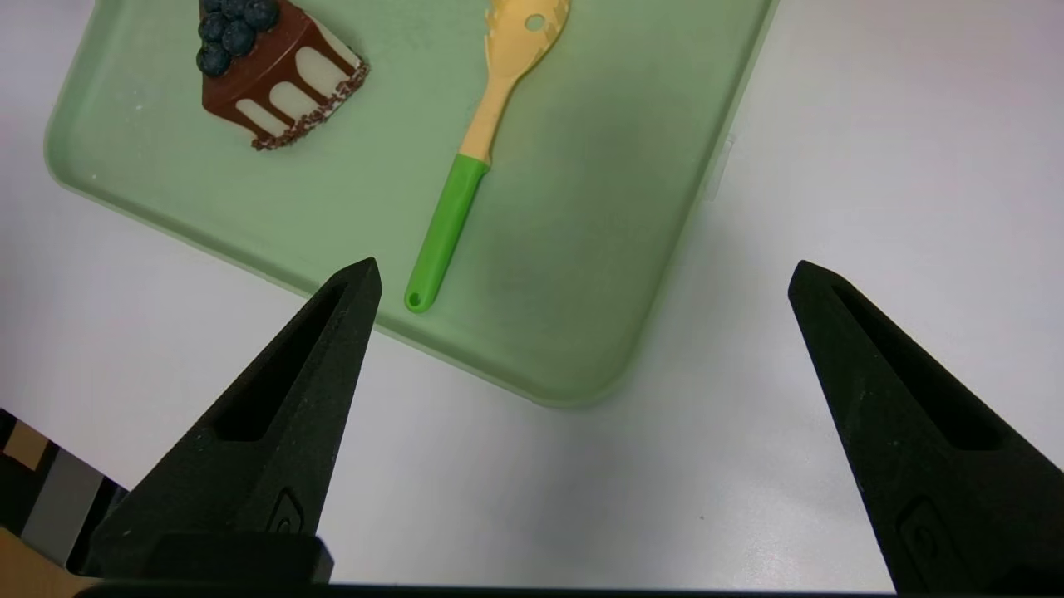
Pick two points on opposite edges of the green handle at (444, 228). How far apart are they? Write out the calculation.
True span ≈ 7.8 cm
Edges: (411, 311), (474, 158)
Span in the image = √((474 − 411)² + (311 − 158)²) = 165 px
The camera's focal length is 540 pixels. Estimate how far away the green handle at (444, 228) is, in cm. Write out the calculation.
Distance = focal length × true span ÷ span in the image = 540 × 7.8 ÷ 165 = 25.5 cm
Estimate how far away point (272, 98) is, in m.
0.262
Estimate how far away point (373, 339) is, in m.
0.270
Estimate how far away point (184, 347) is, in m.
0.299
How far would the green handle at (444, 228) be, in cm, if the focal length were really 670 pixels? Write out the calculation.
Distance = focal length × true span ÷ span in the image = 670 × 7.8 ÷ 165 = 31.7 cm
